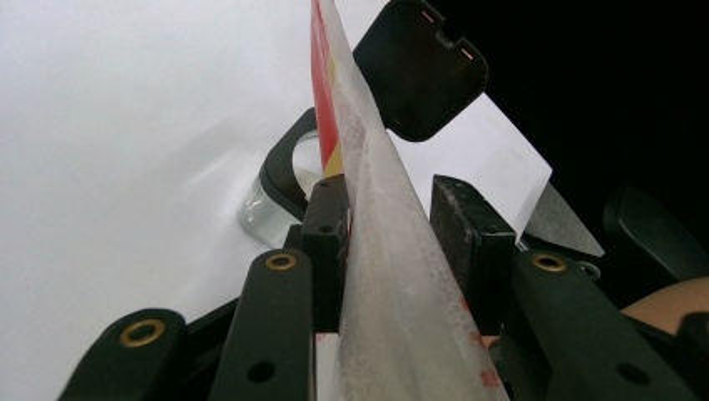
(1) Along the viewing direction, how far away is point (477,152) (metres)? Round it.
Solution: 0.42 metres
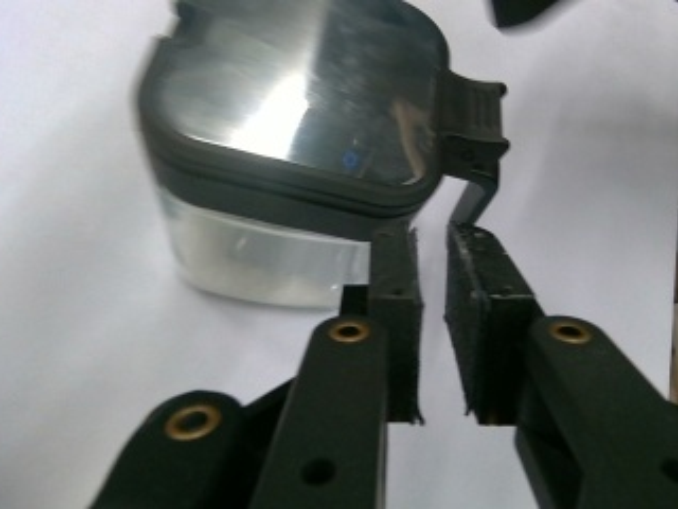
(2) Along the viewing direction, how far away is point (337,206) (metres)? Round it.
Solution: 0.11 metres
